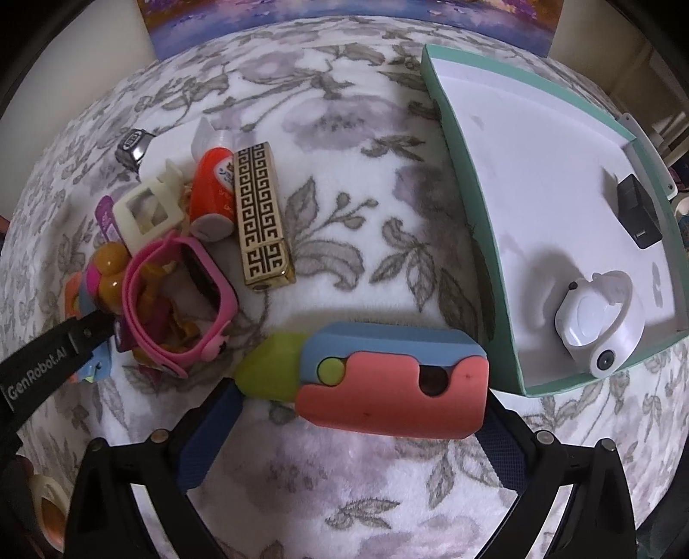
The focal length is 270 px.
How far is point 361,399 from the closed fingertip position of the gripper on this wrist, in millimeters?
44

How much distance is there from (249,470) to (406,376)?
89 mm

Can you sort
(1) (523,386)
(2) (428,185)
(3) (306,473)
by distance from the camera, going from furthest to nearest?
(2) (428,185)
(3) (306,473)
(1) (523,386)

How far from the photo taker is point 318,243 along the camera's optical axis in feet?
0.399

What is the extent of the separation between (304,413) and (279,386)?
1.5 cm

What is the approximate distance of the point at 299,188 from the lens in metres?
0.127

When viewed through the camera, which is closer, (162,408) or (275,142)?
(162,408)

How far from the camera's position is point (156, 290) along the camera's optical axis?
0.335ft

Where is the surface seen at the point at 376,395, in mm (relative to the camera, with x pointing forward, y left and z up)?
(85, -9, -31)

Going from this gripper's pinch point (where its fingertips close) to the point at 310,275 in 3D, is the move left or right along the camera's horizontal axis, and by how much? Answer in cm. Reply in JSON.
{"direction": "left", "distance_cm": 1.9}

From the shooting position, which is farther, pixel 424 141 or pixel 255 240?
pixel 424 141

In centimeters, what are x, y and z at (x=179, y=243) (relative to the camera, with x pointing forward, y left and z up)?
(10.3, 7.9, 2.8)

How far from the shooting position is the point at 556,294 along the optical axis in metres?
0.112

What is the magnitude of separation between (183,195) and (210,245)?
3.2 centimetres

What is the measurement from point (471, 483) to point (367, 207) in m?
0.149

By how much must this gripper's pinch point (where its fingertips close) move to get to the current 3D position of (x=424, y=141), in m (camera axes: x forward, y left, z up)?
(0.003, -0.044, 0.133)

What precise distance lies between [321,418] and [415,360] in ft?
0.128

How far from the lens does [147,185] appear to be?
0.108m

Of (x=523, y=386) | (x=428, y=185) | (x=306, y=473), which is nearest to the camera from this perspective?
(x=523, y=386)

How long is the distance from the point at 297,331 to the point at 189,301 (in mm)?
61

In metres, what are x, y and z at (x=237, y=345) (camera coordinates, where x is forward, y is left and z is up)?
(0.114, 0.052, -0.020)

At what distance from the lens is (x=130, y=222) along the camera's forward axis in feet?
0.323

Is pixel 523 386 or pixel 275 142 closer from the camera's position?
pixel 523 386

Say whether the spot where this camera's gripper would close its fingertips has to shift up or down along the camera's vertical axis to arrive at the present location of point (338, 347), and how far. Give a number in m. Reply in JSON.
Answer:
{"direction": "up", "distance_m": 0.021}

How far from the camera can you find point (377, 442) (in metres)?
0.105

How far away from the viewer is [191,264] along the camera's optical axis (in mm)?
106

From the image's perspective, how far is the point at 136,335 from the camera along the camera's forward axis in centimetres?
8.2
